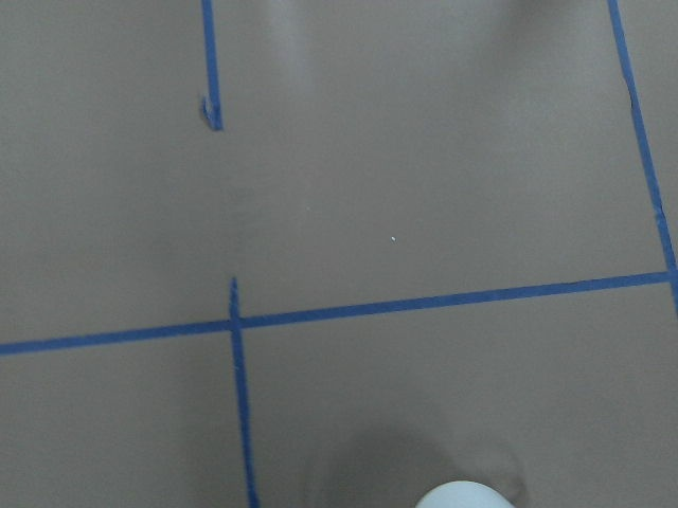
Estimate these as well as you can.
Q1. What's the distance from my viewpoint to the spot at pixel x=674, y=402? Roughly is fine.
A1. 0.43 meters

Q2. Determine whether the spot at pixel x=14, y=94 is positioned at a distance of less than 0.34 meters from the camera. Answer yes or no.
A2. no

